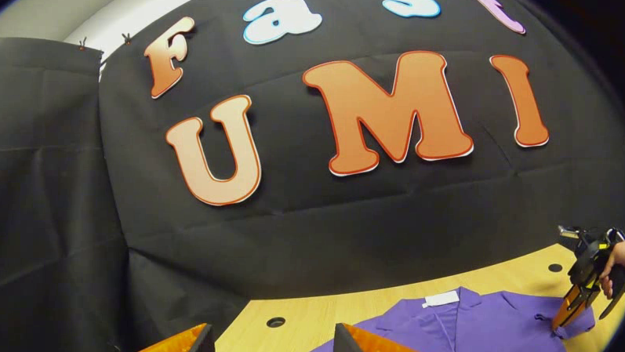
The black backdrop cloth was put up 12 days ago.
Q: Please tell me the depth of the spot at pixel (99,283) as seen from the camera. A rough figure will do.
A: 52 cm.
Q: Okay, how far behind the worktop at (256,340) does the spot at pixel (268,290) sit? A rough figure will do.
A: 23 cm.
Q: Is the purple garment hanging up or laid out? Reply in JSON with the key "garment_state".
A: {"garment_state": "laid out"}
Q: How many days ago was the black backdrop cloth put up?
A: The black backdrop cloth was put up 12 days ago.
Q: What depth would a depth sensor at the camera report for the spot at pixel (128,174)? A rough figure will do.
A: 70 cm.
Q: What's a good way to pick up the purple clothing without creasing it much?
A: Lift it gently by both shoulders.
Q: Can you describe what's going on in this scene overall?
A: A purple garment lies on a light wood-coloured table in front of a black backdrop decorated with big cut-out letters. At the right, a hand holds a black and orange gripper device at the garment's edge. Two more orange-tipped jaws poke in at the bottom of the view.
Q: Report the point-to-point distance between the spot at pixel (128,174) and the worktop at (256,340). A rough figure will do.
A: 74 cm.
